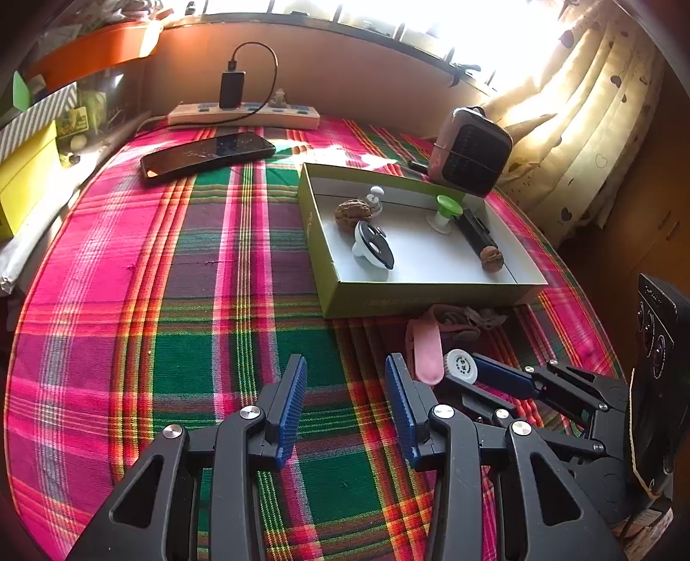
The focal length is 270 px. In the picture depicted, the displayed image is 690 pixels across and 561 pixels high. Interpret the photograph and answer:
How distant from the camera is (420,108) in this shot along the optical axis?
0.500 m

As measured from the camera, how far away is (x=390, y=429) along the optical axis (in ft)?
0.445

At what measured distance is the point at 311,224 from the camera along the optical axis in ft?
0.625

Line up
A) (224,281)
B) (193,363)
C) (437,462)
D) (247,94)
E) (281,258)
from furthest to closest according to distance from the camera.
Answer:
(247,94) → (281,258) → (224,281) → (193,363) → (437,462)

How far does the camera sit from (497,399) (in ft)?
0.393

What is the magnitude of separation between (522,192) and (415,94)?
0.460 metres

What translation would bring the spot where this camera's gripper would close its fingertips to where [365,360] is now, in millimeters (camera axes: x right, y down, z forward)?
(13, 6, 29)

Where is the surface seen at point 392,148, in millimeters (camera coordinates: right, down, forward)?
(86, -263, 427)

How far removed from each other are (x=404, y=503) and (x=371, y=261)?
0.160 m

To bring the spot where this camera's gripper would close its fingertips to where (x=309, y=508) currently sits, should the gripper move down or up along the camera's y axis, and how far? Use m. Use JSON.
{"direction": "down", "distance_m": 0.071}

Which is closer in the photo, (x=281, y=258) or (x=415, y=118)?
(x=281, y=258)

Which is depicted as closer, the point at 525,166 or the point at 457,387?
the point at 457,387

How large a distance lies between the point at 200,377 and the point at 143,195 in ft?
0.639

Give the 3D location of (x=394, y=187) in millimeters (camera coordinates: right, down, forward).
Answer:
(53, -112, 264)

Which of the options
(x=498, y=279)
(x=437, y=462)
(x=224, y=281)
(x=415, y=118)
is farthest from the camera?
(x=415, y=118)

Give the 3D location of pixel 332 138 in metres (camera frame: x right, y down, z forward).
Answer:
(-0.021, -0.251, 0.379)

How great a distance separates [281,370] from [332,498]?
76 mm

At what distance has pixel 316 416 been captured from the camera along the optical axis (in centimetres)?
13.1

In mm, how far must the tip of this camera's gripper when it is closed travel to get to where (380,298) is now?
47

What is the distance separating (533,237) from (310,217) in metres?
0.424

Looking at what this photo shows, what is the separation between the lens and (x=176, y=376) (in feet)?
0.391

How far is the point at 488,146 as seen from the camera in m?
0.300

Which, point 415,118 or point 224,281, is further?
point 415,118

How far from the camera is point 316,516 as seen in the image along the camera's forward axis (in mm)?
97

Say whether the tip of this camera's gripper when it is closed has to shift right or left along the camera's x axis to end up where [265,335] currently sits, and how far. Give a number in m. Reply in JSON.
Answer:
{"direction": "left", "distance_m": 0.047}

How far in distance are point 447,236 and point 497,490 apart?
0.849 ft

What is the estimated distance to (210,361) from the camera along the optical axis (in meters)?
0.131
